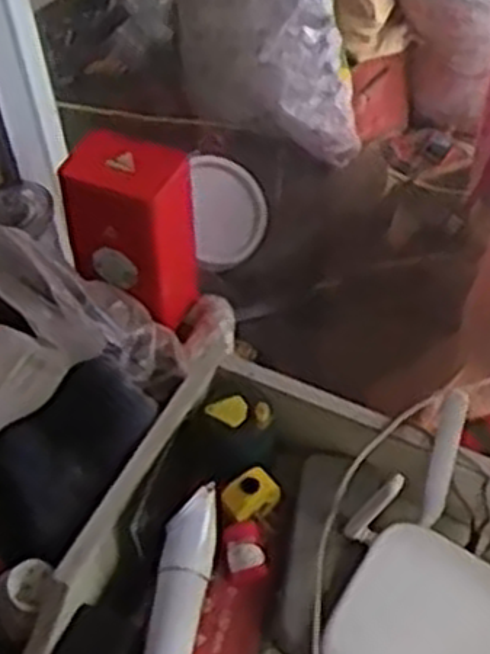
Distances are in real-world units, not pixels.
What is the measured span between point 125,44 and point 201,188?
2.193 feet

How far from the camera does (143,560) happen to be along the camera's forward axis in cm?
79.0

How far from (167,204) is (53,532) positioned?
29.1cm

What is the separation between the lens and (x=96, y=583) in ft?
2.501

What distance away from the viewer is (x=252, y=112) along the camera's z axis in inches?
69.44

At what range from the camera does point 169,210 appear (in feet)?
2.885

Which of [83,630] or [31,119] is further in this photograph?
[31,119]

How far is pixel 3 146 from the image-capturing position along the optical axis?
0.914 m

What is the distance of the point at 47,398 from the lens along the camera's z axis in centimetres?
84.9

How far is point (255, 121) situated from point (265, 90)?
0.082 metres

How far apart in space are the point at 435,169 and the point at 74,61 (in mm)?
831

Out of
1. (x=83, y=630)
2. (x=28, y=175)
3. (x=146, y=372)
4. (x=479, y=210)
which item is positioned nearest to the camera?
(x=83, y=630)

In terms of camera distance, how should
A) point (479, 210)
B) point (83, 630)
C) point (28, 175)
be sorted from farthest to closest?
1. point (479, 210)
2. point (28, 175)
3. point (83, 630)

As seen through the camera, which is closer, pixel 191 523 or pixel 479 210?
pixel 191 523

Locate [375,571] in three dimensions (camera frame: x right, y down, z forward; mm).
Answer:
(95, 177, 751)

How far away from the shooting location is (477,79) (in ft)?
6.167

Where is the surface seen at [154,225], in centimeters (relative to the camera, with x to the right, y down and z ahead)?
(-7.8, -8.7, 87.2)

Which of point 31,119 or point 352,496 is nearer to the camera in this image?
point 352,496

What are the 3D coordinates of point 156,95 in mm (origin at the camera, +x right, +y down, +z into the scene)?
(-194, -508, 2208)

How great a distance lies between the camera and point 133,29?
6.921 feet

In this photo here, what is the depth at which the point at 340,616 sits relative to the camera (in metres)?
0.729

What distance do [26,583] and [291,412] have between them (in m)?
0.237
